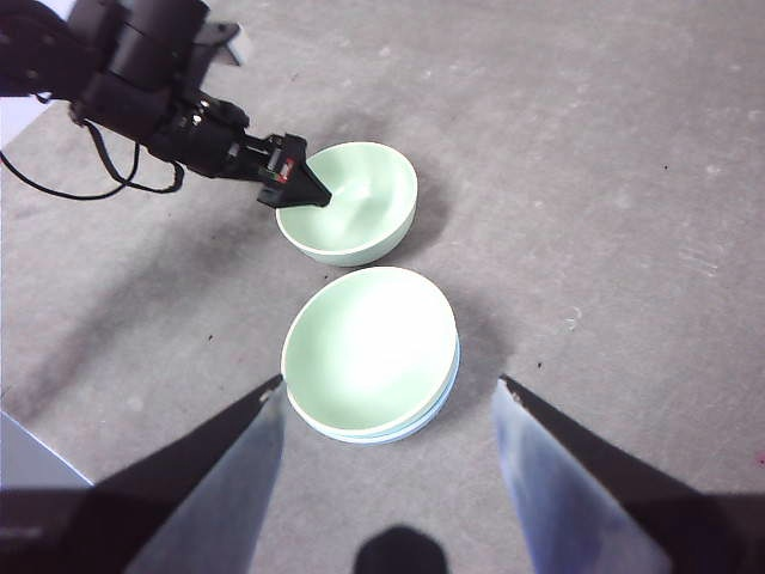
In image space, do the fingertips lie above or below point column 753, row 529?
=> Above
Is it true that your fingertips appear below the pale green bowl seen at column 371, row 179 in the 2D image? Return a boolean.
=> True
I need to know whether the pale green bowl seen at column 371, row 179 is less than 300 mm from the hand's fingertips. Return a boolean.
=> False
